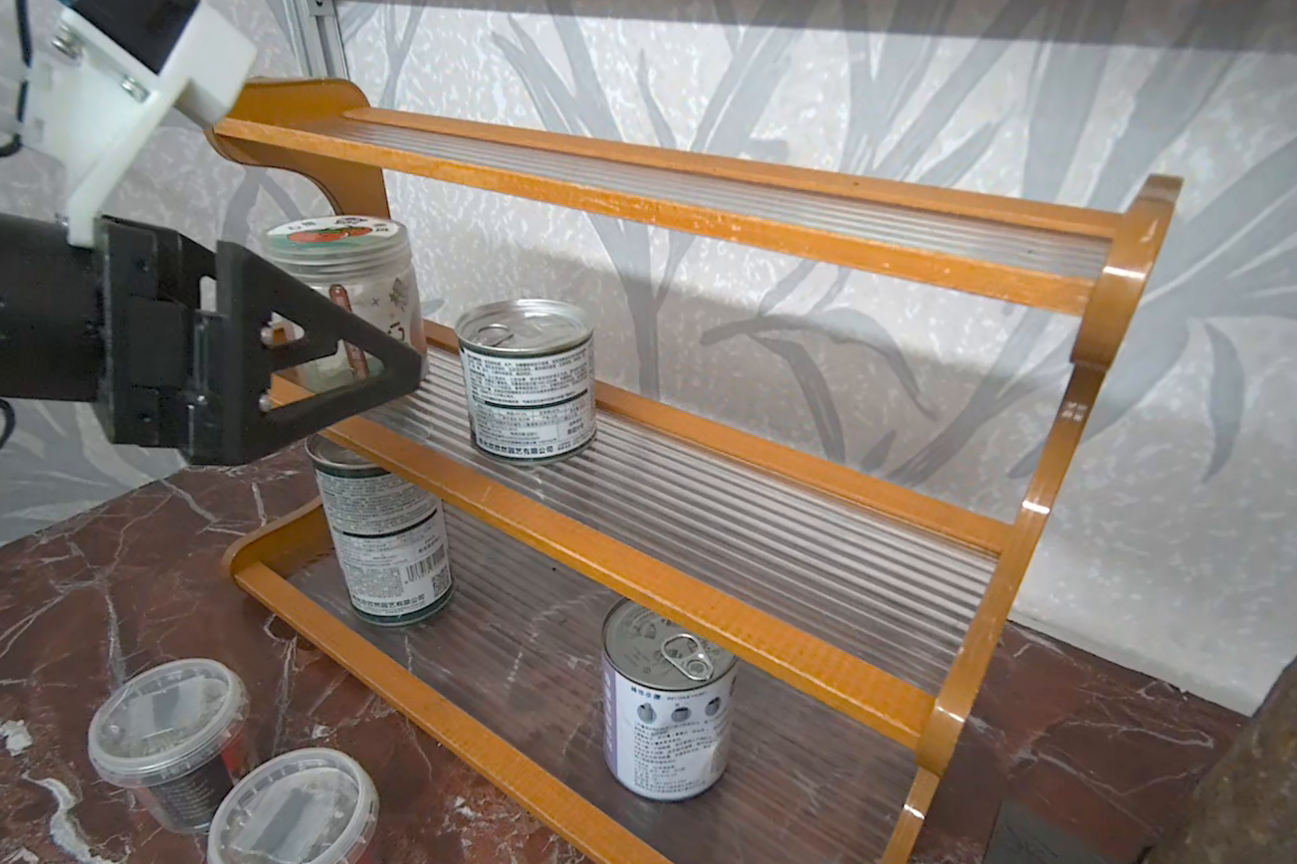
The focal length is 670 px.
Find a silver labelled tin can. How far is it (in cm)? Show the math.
Location: (664, 671)
Endpoints: (604, 699), (731, 699)
Size in pixels = 731 − 604 = 127 px
Physical size ≈ 6.6 cm
Depth = focal length × physical size ÷ size in pixels = 670 × 6.6 ÷ 127 = 34.8 cm
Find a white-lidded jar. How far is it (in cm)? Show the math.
Location: (293, 829)
Endpoints: (210, 828), (375, 832)
Size in pixels = √((375 − 210)² + (832 − 828)²) = 165 px
Physical size ≈ 7.2 cm
Depth = focal length × physical size ÷ size in pixels = 670 × 7.2 ÷ 165 = 29.2 cm
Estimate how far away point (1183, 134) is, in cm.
38.2
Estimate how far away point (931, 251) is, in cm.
20.8
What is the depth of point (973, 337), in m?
0.492
